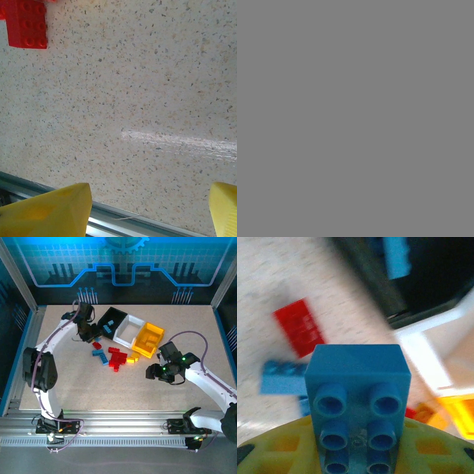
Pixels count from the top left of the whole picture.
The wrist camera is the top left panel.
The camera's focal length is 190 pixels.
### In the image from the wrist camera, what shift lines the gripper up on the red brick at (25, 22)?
0.125 m to the left, then 0.076 m up

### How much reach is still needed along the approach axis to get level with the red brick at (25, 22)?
0.149 m

